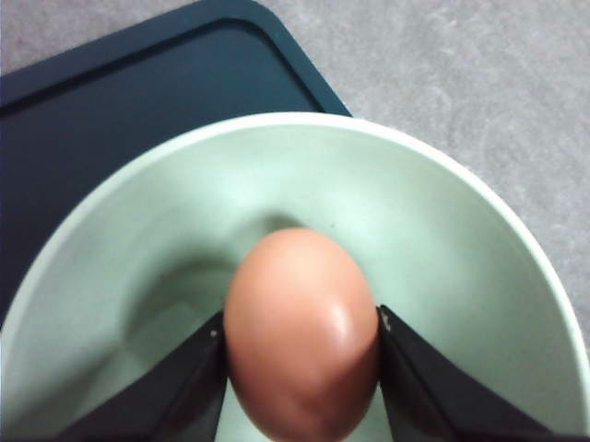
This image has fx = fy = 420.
* **the brown egg at [300, 332] z distance from camera (centimetres):** 10
* **pixel [492, 285] depth value (centimetres):** 13
* **larger camera distance pixel [171, 184] or pixel [204, 244]:** pixel [204, 244]
* **measured depth of pixel [205, 325] (centimetres):** 11
* **camera range to pixel [326, 166] (centimetres):** 13
* **distance between pixel [326, 166] and the brown egg at [300, 332] (centimetres):** 6
